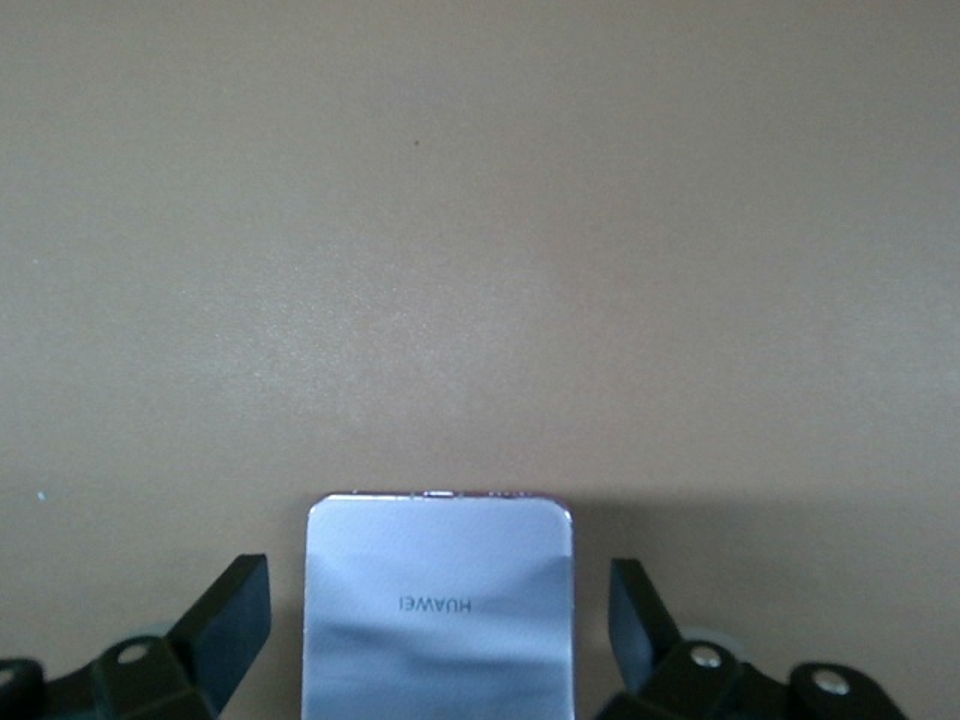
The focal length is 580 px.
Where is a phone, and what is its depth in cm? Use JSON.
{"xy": [438, 600], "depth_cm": 15.8}
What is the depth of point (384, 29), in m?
0.197
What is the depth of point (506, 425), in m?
0.180
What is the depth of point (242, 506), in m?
0.178
